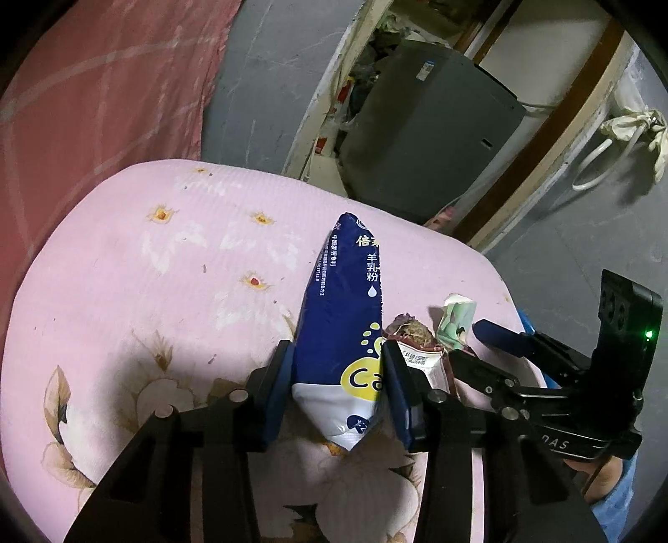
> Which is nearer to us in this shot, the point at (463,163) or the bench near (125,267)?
the bench near (125,267)
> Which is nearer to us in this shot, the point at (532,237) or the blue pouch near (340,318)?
the blue pouch near (340,318)
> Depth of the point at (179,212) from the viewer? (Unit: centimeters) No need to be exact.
13 cm
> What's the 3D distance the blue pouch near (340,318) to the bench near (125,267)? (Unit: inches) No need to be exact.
5 in
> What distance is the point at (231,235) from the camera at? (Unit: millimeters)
146 mm
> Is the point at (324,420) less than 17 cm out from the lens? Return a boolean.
true
